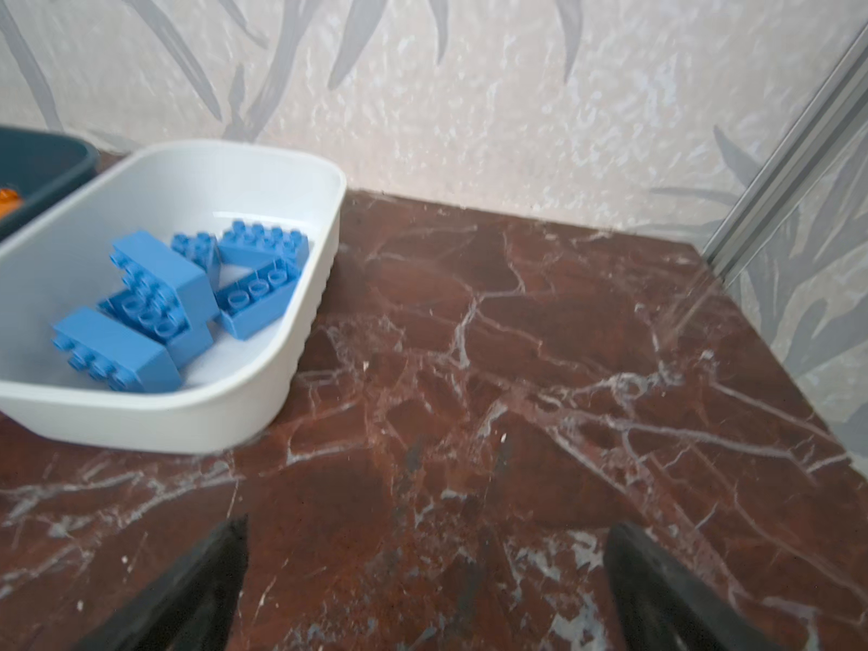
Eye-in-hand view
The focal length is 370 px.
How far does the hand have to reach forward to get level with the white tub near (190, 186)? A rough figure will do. approximately 277 mm
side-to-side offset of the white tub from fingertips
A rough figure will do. left by 194 mm
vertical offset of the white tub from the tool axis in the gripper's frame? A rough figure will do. up by 46 mm
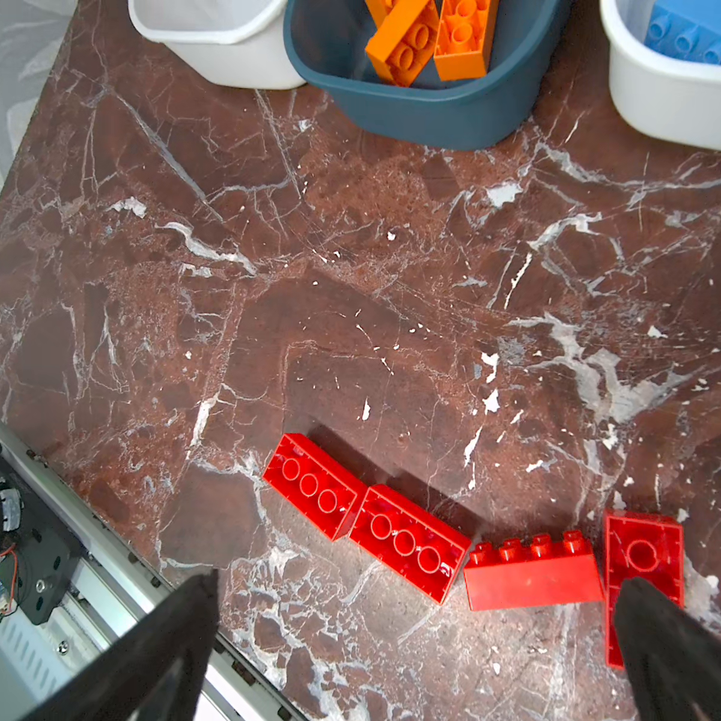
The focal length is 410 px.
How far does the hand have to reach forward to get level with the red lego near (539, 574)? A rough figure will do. approximately 69 mm
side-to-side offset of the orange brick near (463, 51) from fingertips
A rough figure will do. right by 38 mm
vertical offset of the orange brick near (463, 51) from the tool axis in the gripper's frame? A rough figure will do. up by 137 mm
